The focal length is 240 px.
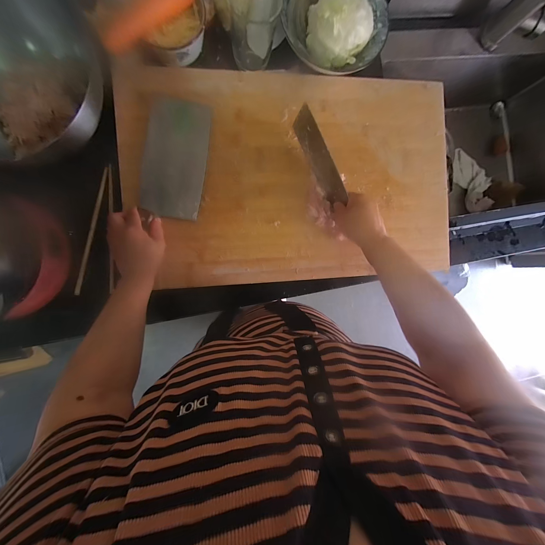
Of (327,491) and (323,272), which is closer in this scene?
(327,491)

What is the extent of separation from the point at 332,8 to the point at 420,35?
26.6 centimetres

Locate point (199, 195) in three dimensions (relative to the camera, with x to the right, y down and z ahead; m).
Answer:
(-0.132, -0.140, 0.433)

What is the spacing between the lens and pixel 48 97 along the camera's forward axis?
33.1 centimetres

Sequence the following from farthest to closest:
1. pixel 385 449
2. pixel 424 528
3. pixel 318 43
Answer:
pixel 318 43 → pixel 385 449 → pixel 424 528

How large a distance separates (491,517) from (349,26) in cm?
58.2

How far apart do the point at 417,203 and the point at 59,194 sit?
29.80 inches

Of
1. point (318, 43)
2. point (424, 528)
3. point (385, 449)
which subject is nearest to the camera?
point (424, 528)

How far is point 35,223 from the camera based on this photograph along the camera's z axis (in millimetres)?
354

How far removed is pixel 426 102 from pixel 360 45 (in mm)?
183

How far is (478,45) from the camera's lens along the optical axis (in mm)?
519

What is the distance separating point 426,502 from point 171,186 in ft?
1.568

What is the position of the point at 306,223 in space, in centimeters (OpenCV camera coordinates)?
(6.7, -9.6, 46.5)

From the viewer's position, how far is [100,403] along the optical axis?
257 mm

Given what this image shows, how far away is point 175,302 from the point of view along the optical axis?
0.537 m

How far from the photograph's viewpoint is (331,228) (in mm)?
466

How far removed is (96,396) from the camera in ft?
0.838

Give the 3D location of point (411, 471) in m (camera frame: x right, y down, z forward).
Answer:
(0.083, 0.119, 0.143)

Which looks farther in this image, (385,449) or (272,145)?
(272,145)

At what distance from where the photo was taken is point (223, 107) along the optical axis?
0.432m

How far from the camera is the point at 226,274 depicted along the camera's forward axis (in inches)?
17.87

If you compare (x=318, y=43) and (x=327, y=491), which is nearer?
(x=327, y=491)

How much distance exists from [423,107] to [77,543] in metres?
0.724
